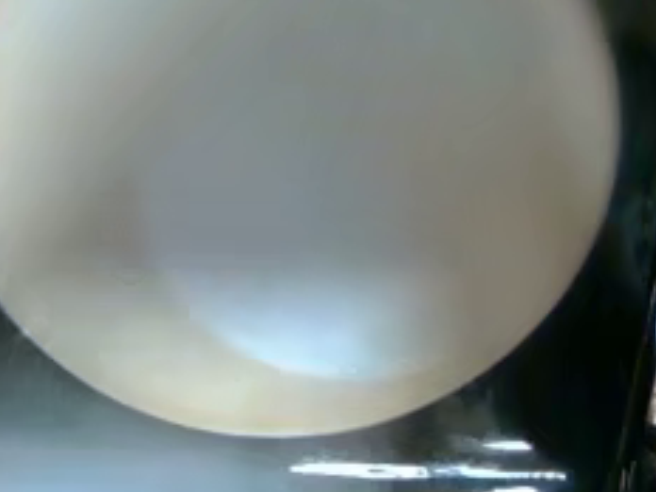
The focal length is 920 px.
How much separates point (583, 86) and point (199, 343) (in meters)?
0.042

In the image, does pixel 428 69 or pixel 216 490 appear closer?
pixel 428 69

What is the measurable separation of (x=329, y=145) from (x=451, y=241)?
0.049 ft

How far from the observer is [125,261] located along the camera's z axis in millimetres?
82

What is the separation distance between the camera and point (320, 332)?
3.45 inches

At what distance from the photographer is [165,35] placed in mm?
73

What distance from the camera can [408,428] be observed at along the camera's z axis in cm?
9.5

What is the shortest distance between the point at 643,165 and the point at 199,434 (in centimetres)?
5.0

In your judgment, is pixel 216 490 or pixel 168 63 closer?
pixel 168 63

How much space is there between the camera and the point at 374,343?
89 millimetres

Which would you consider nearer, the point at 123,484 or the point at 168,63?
the point at 168,63

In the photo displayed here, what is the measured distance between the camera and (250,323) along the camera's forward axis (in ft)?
0.284

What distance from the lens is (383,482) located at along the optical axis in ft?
0.323

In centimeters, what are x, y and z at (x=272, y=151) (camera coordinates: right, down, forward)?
(-0.5, -0.8, 7.8)

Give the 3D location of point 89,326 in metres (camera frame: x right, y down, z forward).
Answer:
(-0.022, 0.007, 0.086)

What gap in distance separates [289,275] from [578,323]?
0.029 m

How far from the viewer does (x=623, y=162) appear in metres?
0.084

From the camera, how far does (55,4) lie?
0.072m

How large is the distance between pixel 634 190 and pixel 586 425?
0.085ft

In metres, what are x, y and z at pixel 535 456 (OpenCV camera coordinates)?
(0.021, 0.021, 0.098)

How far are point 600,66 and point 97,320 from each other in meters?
0.051
